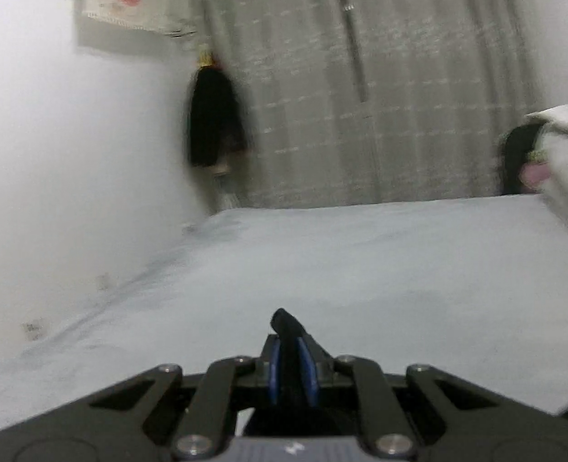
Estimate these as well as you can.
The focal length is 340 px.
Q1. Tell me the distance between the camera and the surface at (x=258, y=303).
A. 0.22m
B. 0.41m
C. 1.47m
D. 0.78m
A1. D

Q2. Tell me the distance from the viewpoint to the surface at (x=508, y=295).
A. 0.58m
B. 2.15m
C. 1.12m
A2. A

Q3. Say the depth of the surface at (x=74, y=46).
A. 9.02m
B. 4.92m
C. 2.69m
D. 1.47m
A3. D

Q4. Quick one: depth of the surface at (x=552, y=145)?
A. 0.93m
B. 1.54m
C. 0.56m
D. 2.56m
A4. A

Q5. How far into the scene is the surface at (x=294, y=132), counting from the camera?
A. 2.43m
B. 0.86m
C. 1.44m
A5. A

